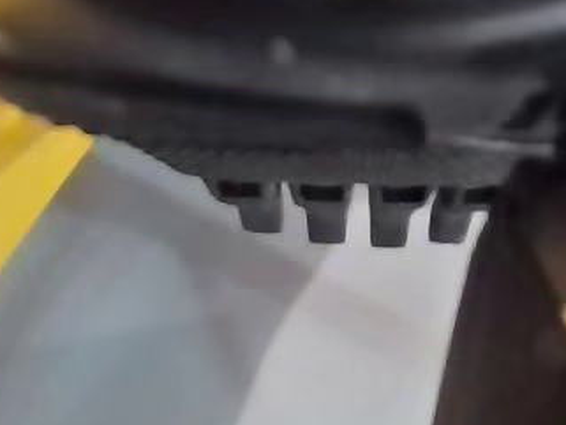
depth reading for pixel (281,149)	2.5 inches
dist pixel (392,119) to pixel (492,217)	0.7 inches
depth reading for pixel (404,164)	2.7 inches
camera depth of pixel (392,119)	2.1 inches
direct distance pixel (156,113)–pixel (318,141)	0.7 inches
